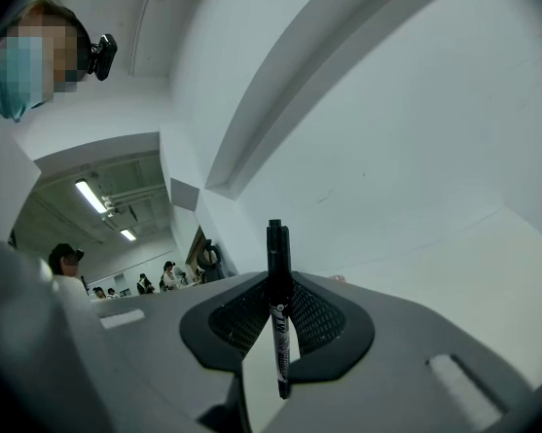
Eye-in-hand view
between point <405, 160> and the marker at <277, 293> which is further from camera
point <405, 160>
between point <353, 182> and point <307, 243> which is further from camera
point <307, 243>
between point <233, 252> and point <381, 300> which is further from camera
point <233, 252>
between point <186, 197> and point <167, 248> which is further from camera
point <167, 248>
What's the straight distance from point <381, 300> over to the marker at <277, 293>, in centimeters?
6.5 cm
